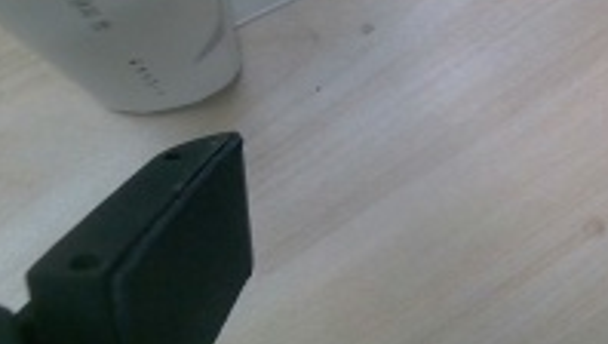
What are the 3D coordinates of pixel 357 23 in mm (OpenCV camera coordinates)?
(15, -42, 187)

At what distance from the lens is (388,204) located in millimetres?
177

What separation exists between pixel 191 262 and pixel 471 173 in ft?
0.367

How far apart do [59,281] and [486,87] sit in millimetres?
139

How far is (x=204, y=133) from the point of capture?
0.183 m

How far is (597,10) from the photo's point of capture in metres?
0.185

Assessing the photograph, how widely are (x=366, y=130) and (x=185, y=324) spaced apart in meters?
0.108

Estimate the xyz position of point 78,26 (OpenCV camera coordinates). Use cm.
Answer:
(-3.9, -2.6, 12.7)

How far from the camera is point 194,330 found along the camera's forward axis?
0.274 ft

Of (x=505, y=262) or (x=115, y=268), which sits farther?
(x=505, y=262)

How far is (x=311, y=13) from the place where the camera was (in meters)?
0.188

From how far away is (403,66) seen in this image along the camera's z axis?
184 millimetres

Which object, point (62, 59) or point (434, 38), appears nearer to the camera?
point (62, 59)

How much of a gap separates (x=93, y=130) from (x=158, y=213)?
11.3 cm

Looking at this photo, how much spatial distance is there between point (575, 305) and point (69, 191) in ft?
0.438

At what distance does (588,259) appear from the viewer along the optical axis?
172 mm

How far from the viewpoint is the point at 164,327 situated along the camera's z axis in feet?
0.251

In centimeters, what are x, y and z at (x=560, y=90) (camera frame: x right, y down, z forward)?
(7.3, -2.3, 18.1)

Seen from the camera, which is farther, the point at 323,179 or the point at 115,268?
the point at 323,179

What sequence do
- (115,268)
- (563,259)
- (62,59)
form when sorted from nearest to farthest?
1. (115,268)
2. (62,59)
3. (563,259)

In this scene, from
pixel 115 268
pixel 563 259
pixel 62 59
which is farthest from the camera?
pixel 563 259

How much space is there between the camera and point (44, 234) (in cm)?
17.9

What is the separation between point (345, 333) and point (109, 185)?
7.0 cm
